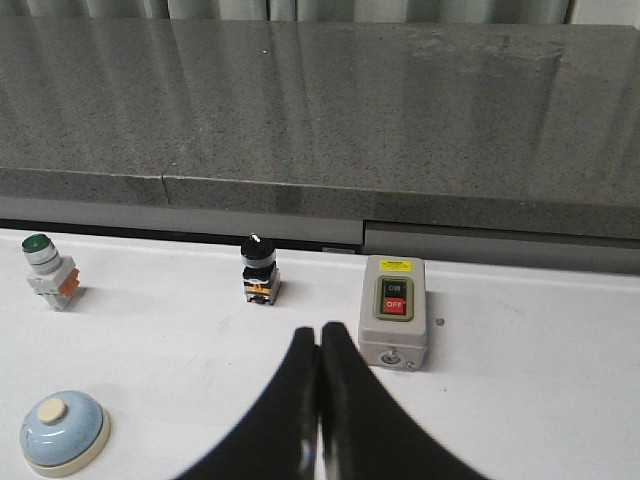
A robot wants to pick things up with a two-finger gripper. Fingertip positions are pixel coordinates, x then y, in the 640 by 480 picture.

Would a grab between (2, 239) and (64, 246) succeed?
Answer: No

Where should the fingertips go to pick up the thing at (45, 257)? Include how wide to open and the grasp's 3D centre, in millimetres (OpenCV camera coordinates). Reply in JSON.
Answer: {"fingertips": [[14, 261], [83, 266]], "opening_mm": 74, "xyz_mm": [-269, 35, 498]}

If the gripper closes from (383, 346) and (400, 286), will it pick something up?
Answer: No

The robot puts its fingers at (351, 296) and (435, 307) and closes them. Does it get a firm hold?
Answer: Yes

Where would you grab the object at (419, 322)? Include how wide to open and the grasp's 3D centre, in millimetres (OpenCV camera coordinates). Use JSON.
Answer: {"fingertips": [[350, 310], [435, 317]], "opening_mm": 79, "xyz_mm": [72, 81, 467]}

